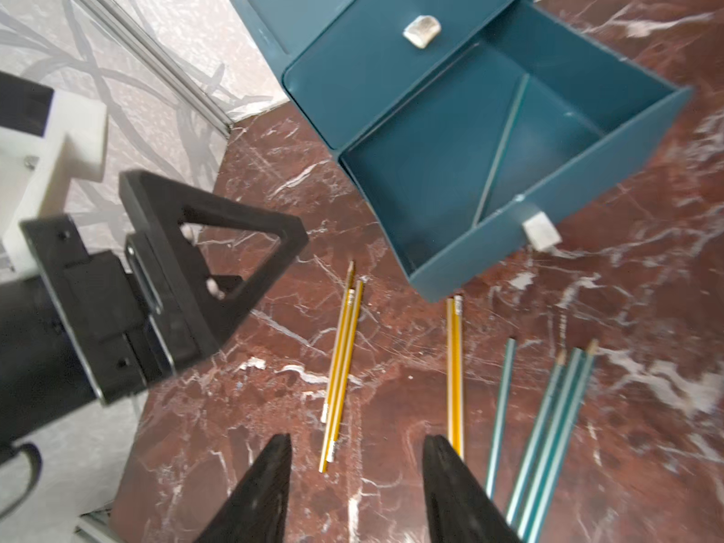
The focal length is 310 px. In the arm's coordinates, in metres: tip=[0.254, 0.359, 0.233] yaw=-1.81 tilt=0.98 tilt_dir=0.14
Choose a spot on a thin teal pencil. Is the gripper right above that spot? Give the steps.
Thin teal pencil: at (499, 423)
Spot straight below the gripper: (478, 429)
Gap right in the picture ≈ 0.018 m
Gap up in the picture ≈ 0.005 m
Picture right, in the arm's axes = (cos(yaw), sin(yaw)) = (cos(-1.81), sin(-1.81)) = (-0.237, -0.972)
Picture up, in the arm's axes = (-sin(yaw), cos(yaw)) = (0.972, -0.237)
Move = gap right × picture right + gap up × picture up = 0.018 × (-0.237, -0.972) + 0.005 × (0.972, -0.237) = (0.001, -0.019) m
Target = tip + move = (0.254, 0.359) + (0.001, -0.019) = (0.255, 0.340) m
Distance to move = √(0.001² + (-0.019)²) = 0.019 m
Lined up (within 0.02 m)? 0.019 < 0.02, so yes
